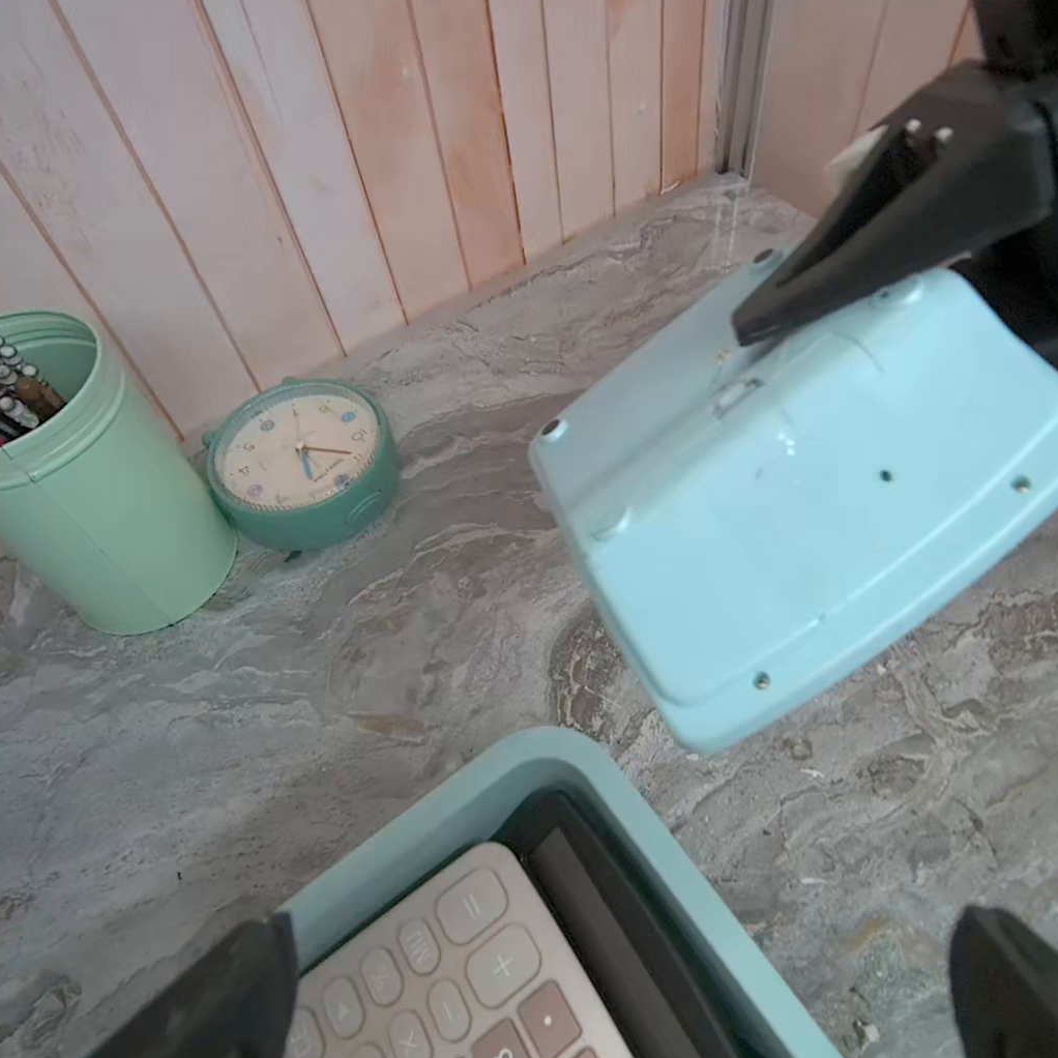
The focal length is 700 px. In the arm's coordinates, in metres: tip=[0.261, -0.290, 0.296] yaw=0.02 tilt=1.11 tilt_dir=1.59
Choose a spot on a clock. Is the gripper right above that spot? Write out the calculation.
Clock: pixel (298, 459)
Spot straight below the gripper: (626, 1032)
Offset right in the image ~ -0.220 m
Offset up in the image ~ 0.308 m
Image right, in the arm's axes = (cos(yaw), sin(yaw)) = (cos(0.02), sin(0.02)) = (1.000, 0.020)
Image up, in the arm's axes = (-sin(yaw), cos(yaw)) = (-0.020, 1.000)
Move = offset right * image right + offset up * image up = -0.220 * (1.000, 0.020) + 0.308 * (-0.020, 1.000) = (-0.226, 0.304) m
New position = tip + move = (0.261, -0.290) + (-0.226, 0.304) = (0.035, 0.014) m
Length of the move = sqrt((-0.226)**2 + 0.304**2) = 0.379 m
Lined up (within 0.02 m)? 0.379 >= 0.02, so no
